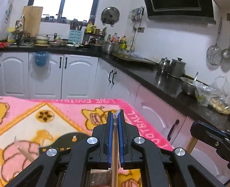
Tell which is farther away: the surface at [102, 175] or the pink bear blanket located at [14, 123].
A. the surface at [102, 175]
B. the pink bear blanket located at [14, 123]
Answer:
B
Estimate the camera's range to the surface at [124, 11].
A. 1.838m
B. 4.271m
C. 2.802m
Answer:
A
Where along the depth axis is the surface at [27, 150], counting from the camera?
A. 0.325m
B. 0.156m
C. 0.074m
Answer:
A
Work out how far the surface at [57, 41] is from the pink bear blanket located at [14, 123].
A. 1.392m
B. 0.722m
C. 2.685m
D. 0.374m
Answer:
A
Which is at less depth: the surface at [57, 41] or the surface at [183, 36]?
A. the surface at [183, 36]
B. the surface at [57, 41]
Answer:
A
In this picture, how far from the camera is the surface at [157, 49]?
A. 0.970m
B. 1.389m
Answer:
B
